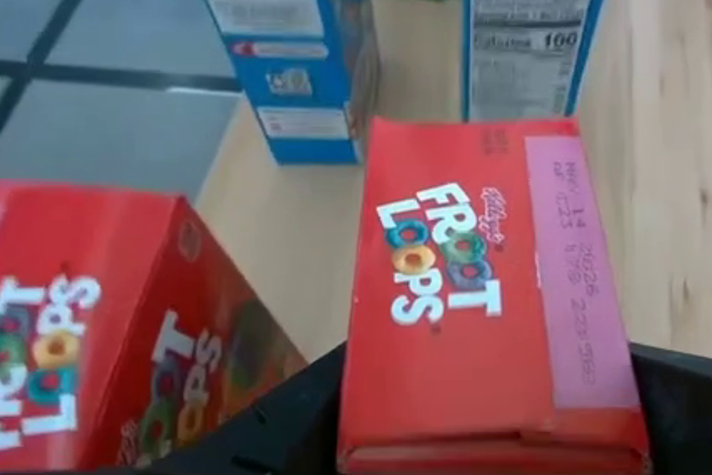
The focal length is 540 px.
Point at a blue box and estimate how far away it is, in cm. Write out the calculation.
Position in the image: (529, 5)
Edges: (464, 43), (591, 43)
Size in the image = 591 - 464 = 127 px
True size: about 4.1 cm
Distance = focal length * true size / size in the image = 540 * 4.1 / 127 = 17.4 cm
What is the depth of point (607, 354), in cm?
7.9
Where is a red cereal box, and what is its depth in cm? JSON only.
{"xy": [89, 340], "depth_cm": 8.5}
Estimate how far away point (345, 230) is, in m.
0.238
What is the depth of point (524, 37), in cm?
17.3
